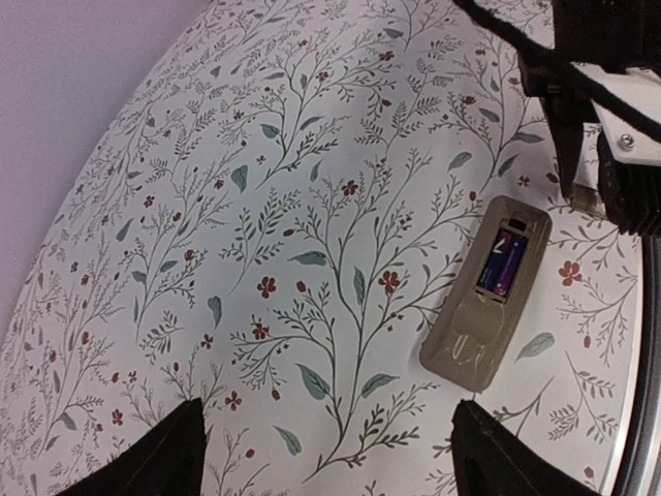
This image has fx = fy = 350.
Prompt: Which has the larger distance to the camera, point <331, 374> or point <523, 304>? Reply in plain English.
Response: Point <331, 374>, by depth.

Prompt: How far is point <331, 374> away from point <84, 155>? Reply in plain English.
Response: Estimated: 53.7 centimetres.

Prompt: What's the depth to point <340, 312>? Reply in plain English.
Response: Point <340, 312> sits about 24.7 centimetres away.

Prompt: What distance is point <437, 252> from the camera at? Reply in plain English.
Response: Looks like 24.4 centimetres.

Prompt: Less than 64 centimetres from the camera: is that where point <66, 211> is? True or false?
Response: true

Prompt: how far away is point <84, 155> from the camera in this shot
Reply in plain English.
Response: Roughly 48.3 centimetres from the viewpoint.

